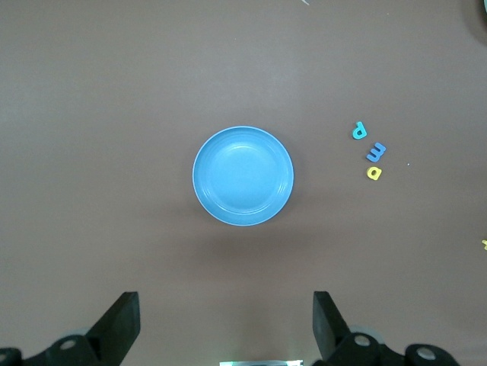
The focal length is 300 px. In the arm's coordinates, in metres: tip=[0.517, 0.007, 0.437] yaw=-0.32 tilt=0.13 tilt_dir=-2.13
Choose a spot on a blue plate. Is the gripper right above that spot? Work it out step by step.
Blue plate: at (242, 168)
Going straight down, the gripper lands at: (247, 170)
Offset right in the picture ~ -0.010 m
Offset up in the picture ~ 0.005 m
Picture right, in the arm's axes = (cos(yaw), sin(yaw)) = (cos(-0.32), sin(-0.32)) = (0.949, -0.315)
Picture up, in the arm's axes = (-sin(yaw), cos(yaw)) = (0.315, 0.949)
Move = offset right * picture right + offset up * picture up = -0.010 * (0.949, -0.315) + 0.005 * (0.315, 0.949) = (-0.008, 0.008) m
New position = tip + move = (0.517, 0.007) + (-0.008, 0.008) = (0.509, 0.015) m
Length of the move = sqrt((-0.008)**2 + 0.008**2) = 0.011 m
Lined up (within 0.02 m)? 0.011 < 0.02, so yes
